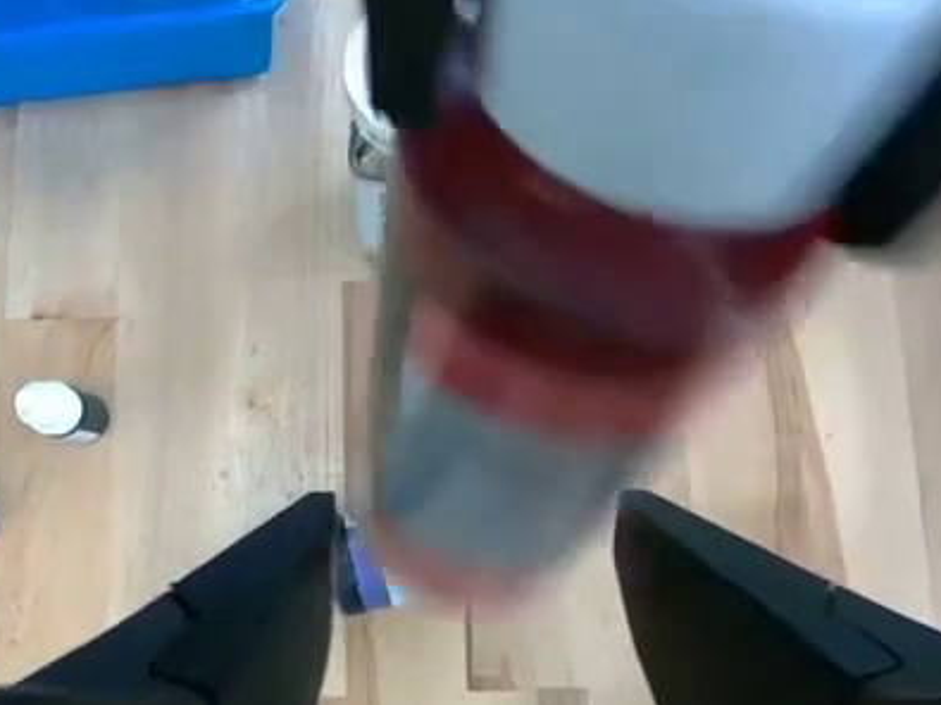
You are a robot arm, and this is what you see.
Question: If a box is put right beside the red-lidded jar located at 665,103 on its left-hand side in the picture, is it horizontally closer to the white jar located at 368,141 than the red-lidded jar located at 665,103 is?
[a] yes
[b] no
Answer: a

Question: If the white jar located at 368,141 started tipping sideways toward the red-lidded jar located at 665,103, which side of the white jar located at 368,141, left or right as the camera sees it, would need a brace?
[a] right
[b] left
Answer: a

